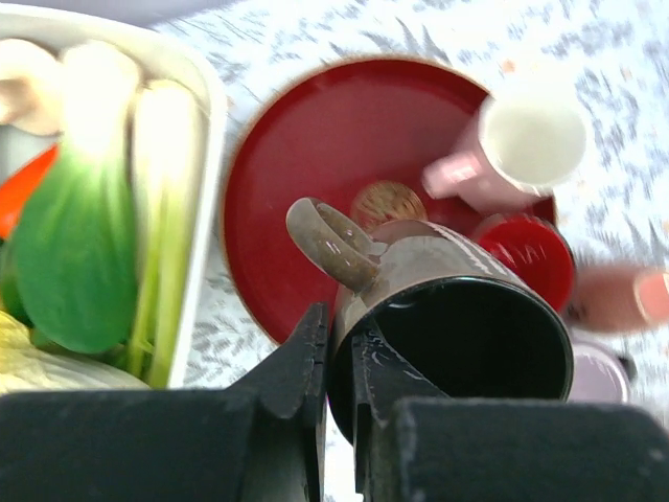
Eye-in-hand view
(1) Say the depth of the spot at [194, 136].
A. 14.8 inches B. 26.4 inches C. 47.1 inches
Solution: A. 14.8 inches
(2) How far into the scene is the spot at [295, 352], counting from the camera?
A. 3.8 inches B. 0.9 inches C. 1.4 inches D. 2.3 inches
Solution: A. 3.8 inches
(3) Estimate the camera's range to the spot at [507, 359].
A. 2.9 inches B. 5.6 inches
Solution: B. 5.6 inches
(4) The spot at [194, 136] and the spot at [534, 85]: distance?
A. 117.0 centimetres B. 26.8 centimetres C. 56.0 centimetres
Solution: B. 26.8 centimetres
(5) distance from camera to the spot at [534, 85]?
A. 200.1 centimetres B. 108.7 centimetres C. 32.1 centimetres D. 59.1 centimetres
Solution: C. 32.1 centimetres
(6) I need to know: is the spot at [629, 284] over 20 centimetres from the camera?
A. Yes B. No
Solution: A. Yes
